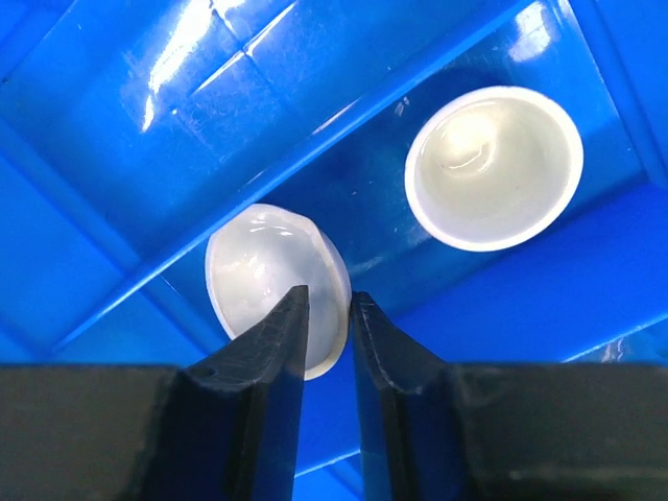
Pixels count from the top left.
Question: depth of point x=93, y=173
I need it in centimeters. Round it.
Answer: 16 cm.

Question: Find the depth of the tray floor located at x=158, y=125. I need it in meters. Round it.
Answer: 0.15 m.

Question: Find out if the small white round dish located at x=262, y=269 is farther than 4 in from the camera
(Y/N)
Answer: Y.

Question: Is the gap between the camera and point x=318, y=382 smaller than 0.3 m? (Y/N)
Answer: Y.

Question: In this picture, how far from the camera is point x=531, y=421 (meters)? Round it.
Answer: 0.03 m.

